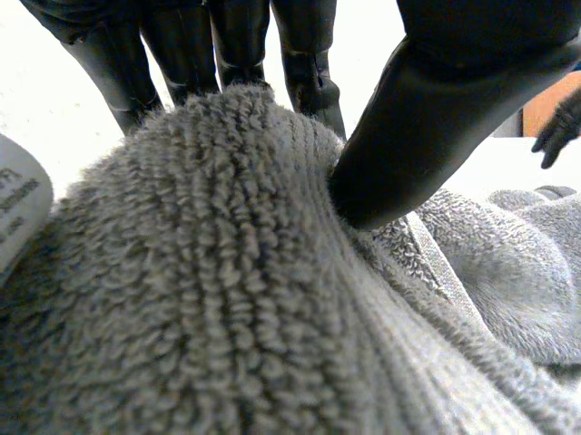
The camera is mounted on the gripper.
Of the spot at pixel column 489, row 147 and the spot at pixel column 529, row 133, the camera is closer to the spot at pixel column 489, row 147.
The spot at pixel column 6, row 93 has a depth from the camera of 52.5cm.
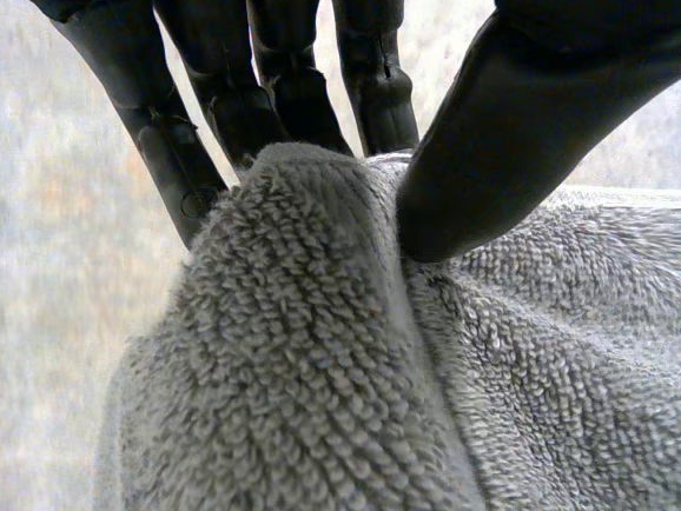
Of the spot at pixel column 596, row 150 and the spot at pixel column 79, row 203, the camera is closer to the spot at pixel column 79, row 203.
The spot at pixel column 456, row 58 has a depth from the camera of 70.7cm.
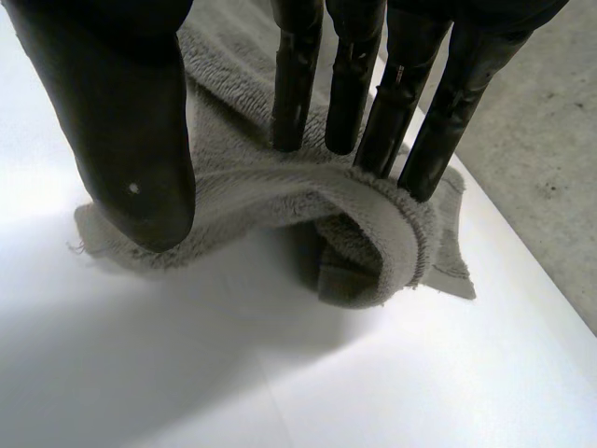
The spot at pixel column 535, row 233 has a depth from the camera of 54.7cm.
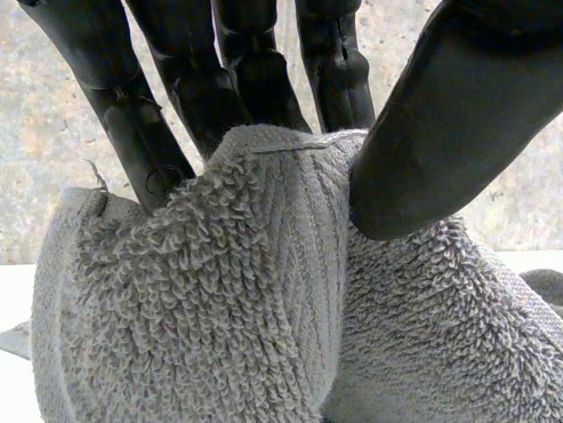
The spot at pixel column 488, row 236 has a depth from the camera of 80.3cm.
